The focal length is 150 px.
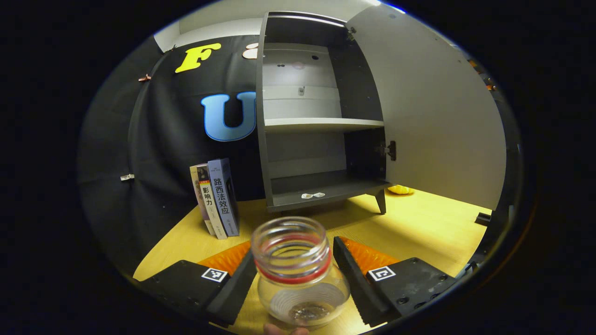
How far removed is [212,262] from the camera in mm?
80

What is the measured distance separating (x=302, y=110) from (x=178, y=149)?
26.23 inches

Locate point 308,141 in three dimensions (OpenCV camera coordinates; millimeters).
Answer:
(46, -127, 582)

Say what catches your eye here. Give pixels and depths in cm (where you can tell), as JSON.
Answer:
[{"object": "pale wooden bench", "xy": [428, 223]}, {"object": "ridged white disc", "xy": [302, 298]}, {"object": "white shelf", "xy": [316, 123], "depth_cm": 31.7}]

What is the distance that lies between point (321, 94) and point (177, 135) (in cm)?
76.5

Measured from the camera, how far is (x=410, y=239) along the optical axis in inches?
10.47

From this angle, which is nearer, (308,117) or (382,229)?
(382,229)

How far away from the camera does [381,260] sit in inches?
3.20

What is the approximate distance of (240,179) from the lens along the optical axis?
28.41 inches

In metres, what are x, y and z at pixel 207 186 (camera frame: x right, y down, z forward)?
(-0.234, 0.051, 0.335)

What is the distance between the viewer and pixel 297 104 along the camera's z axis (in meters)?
0.57

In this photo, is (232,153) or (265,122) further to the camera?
(232,153)

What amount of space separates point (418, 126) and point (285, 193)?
40.8cm

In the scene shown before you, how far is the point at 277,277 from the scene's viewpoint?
3.39 inches

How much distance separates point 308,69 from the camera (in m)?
0.56

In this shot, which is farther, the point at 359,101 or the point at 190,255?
the point at 359,101

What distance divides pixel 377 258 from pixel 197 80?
1.05m

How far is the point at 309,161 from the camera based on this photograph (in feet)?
1.96
